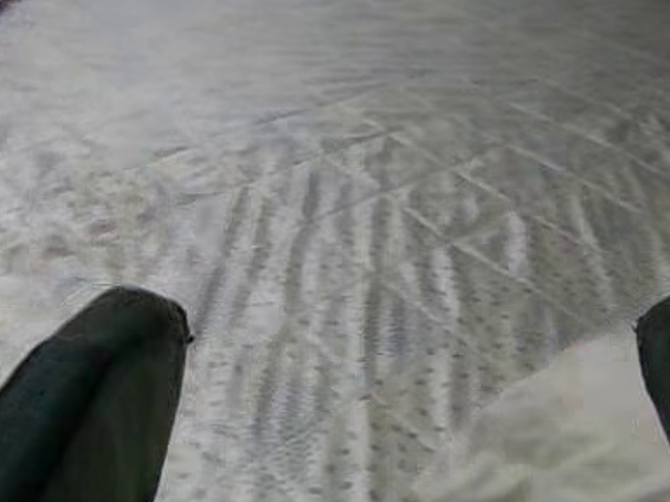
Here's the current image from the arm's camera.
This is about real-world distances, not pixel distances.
the spot at pixel column 243, row 154 → the spot at pixel column 515, row 450 length: 0.479 m
distance camera to the spot at pixel column 49, row 108: 0.848 m
closer to camera (the spot at pixel column 532, row 198 vs the spot at pixel column 267, row 68): the spot at pixel column 532, row 198
